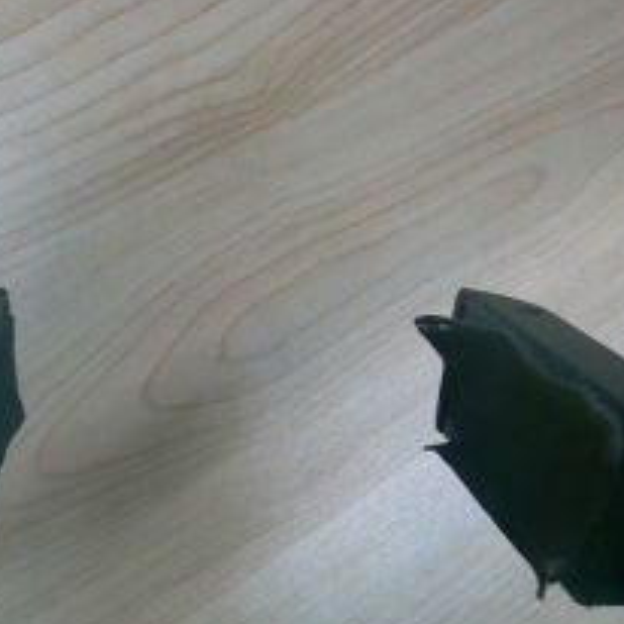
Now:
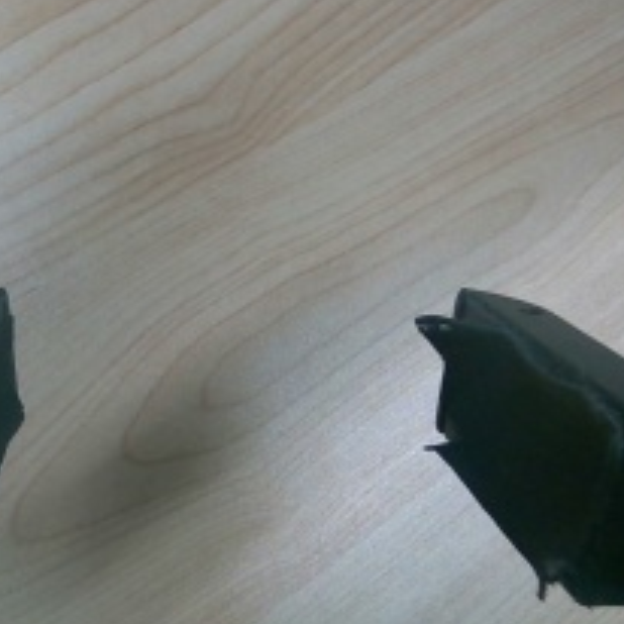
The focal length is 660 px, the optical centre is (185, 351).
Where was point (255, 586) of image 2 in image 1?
[267, 530]
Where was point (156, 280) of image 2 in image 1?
[181, 238]
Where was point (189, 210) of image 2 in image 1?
[215, 175]
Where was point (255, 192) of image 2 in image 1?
[278, 161]
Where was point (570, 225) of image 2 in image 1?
[578, 205]
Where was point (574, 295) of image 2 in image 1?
[579, 270]
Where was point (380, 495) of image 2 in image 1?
[388, 450]
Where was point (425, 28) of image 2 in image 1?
[444, 15]
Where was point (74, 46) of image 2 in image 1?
[111, 19]
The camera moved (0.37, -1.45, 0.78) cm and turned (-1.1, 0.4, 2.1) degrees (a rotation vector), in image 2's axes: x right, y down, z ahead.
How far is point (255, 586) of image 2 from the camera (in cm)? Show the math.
Same point in image 1: (267, 530)
Lens distortion: small
With the camera's turn undone = (267, 530) rotated by (1.1, -0.4, -2.1) degrees = (268, 513)
Shift in y = 513 − 586 = -73 px
Pixels from centre = 513 − 351 = 162 px
Depth = (focal length × move down − pixels from centre × move ahead) / shift = (660 × (-1.45) − 162 × 0.78) / (-73) = (-957 − 126.36) / (-73) = -1083.36 / (-73) = 14.8 cm
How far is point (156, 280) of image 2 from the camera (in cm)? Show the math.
Same point in image 1: (181, 238)
Lens distortion: small
With the camera's turn undone = (181, 238) rotated by (1.1, -0.4, -2.1) degrees = (172, 225)
Shift in y = 225 − 280 = -55 px
Pixels from centre = 225 − 351 = -126 px
Depth = (focal length × move down − pixels from centre × move ahead) / shift = (660 × (-1.45) − (-126) × 0.78) / (-55) = (-957 − (-98.28)) / (-55) = -858.72 / (-55) = 15.6 cm
